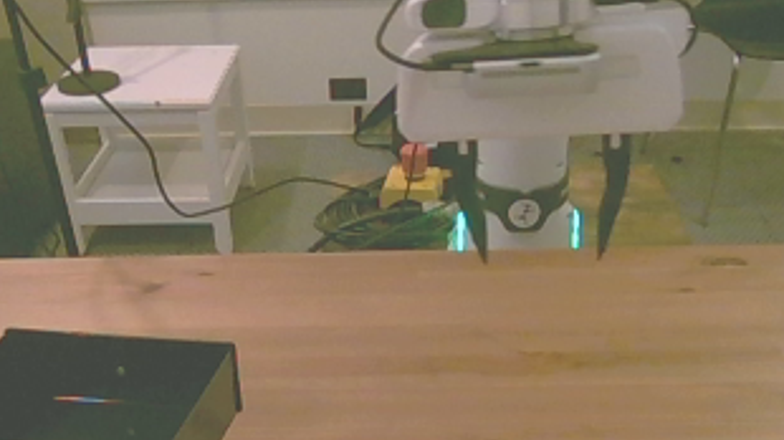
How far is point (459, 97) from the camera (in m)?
0.692
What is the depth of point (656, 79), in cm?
66.1
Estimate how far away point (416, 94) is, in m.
0.696
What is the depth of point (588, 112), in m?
0.679
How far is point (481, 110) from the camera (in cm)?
69.3
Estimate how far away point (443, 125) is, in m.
0.702
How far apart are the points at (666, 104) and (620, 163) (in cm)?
5.1
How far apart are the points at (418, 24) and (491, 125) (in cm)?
8.7
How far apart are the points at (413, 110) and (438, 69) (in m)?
0.033
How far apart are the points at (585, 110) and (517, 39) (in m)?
0.069
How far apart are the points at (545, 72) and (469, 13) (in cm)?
6.8
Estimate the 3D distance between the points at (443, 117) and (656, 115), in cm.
14.5
